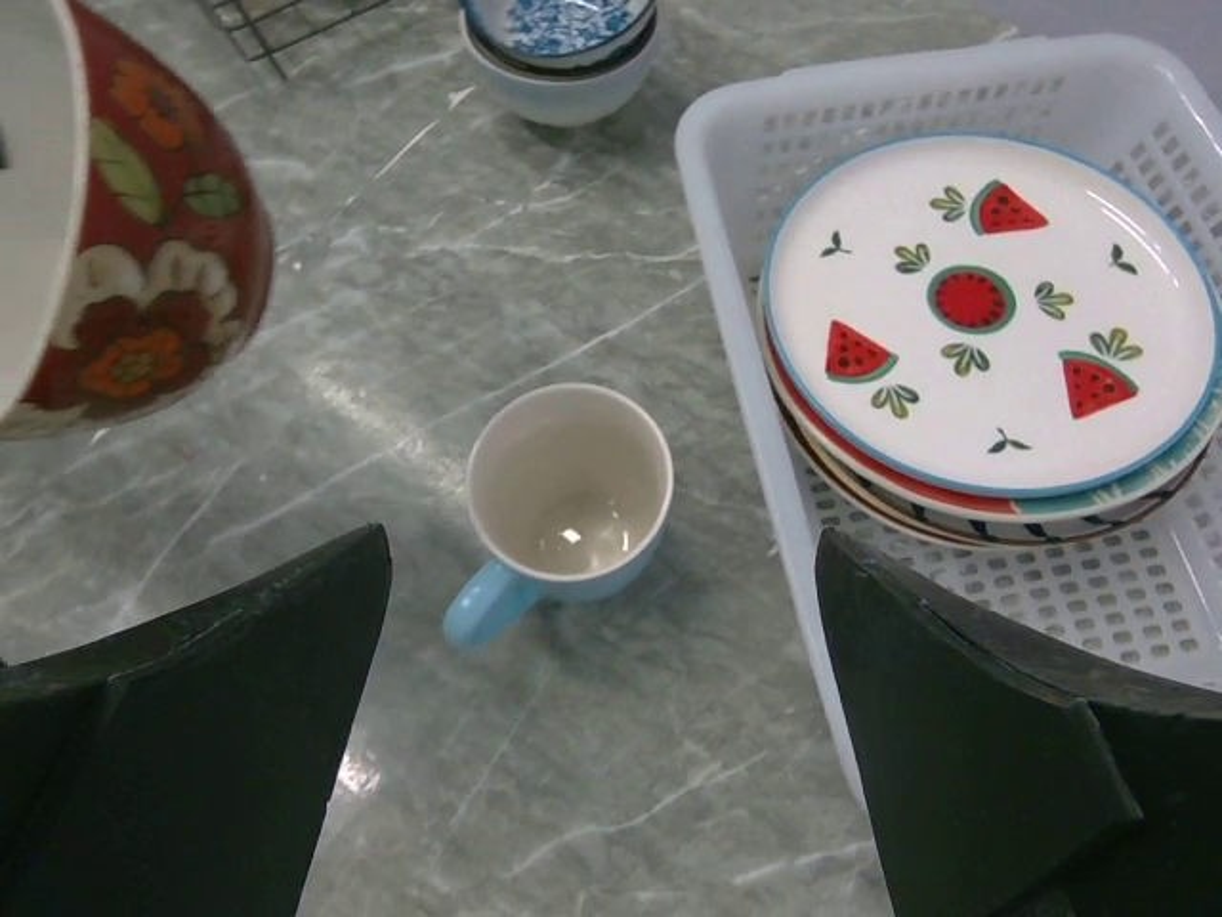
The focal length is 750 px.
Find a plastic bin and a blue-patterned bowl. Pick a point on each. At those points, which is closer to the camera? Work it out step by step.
Plastic bin: pixel (1131, 597), depth ≈ 37.6 cm
Blue-patterned bowl: pixel (541, 33), depth ≈ 45.8 cm
Depths: 37.6 < 45.8
Closer: plastic bin
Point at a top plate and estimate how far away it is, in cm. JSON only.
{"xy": [995, 319], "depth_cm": 35.8}
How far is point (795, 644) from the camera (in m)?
0.37
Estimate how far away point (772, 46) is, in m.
0.52
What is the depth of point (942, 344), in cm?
35.5
